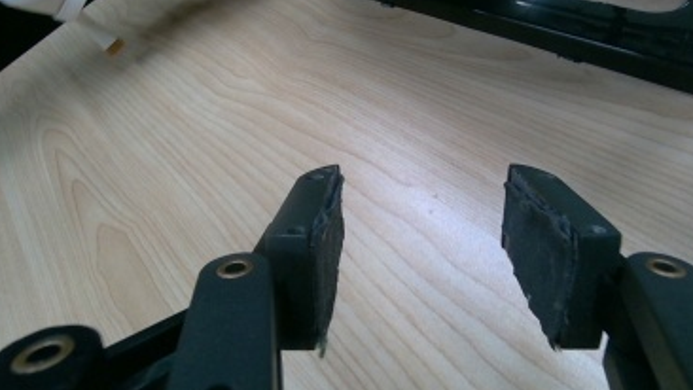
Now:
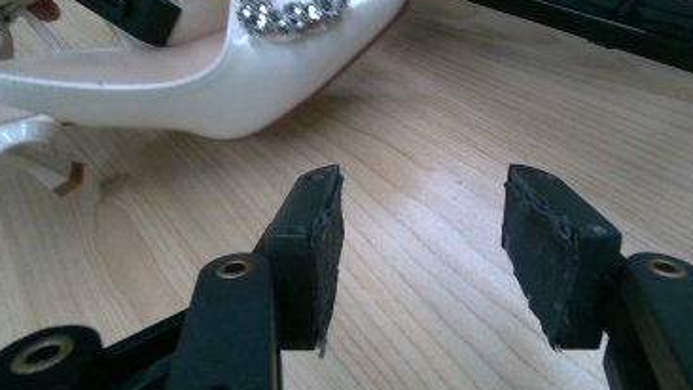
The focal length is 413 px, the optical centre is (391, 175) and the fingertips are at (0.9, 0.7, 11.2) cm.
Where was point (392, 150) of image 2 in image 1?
[372, 167]
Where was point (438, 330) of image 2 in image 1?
[413, 339]
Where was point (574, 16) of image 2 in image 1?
[545, 33]
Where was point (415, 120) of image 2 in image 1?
[394, 137]
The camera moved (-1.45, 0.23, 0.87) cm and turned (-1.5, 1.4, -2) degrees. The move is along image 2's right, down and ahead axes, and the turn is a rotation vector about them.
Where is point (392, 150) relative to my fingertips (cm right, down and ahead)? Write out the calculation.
In image 1: (372, 167)
Lens distortion: small
Without the rotation = (372, 167) rotated by (1.5, -1.4, 2) degrees = (362, 155)
Disparity in x = 362 − 392 = -30 px
Pixels from centre = 362 − 391 = -29 px
Depth = (focal length × move right − pixels from centre × move ahead) / disparity = (413 × (-1.45) − (-29) × 0.87) / (-30) = (-598.85 − (-25.23)) / (-30) = -573.62 / (-30) = 19.1 cm
Right of the camera = (x − centre x) × depth / focal length = (392 − 391) × 19.1 / 413 = 0.0 cm
Down from the camera = (y − centre y) × depth / focal length = (150 − 175) × 19.1 / 413 = -1.2 cm
From the fingertips = (right, down, depth) − fingertips = (0.0, -1.2, 19.1) − (0.9, 0.7, 11.2) = (-0.9, -1.9, 7.9) cm
Would the fingertips close on that exact spot? no
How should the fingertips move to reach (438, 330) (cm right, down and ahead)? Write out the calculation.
In image 1: (413, 339)
Lens distortion: small
Without the rotation = (413, 339) rotated by (1.5, -1.4, 2) degrees = (397, 327)
Disparity in x = 397 − 438 = -41 px
Pixels from centre = 397 − 391 = 6 px
Depth = (focal length × move right − pixels from centre × move ahead) / disparity = (413 × (-1.45) − 6 × 0.87) / (-41) = (-598.85 − 5.22) / (-41) = -604.07 / (-41) = 14.7 cm
Right of the camera = (x − centre x) × depth / focal length = (438 − 391) × 14.7 / 413 = 1.7 cm
Down from the camera = (y − centre y) × depth / focal length = (330 − 175) × 14.7 / 413 = 5.5 cm
From the fingertips = (right, down, depth) − fingertips = (1.7, 5.5, 14.7) − (0.9, 0.7, 11.2) = (0.8, 4.8, 3.5) cm
Would the fingertips close on that exact spot? no
